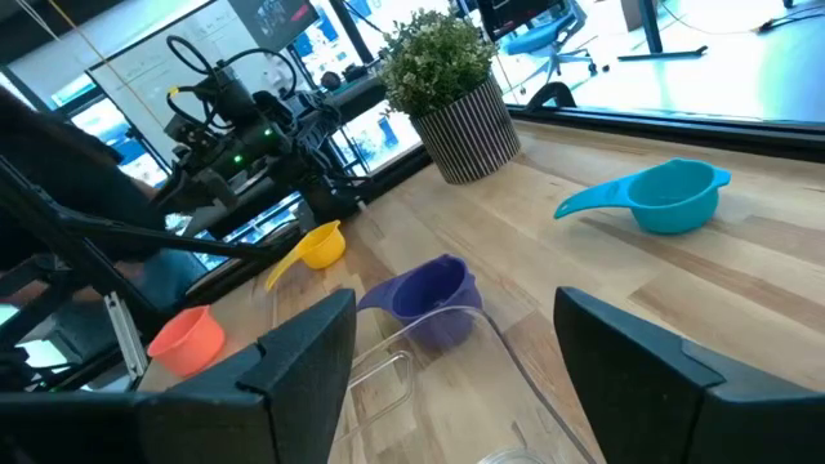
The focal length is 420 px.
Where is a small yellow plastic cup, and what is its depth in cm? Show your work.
Pixel: (319, 249)
Endpoints: (271, 272), (344, 236)
Size in pixels = sqrt((344 - 271)^2 + (272 - 236)^2) = 81 px
True size: about 11.7 cm
Depth = focal length * true size / size in pixels = 420 * 11.7 / 81 = 60.7 cm
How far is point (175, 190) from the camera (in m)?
0.583
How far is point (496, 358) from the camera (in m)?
0.319
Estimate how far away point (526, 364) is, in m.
0.302
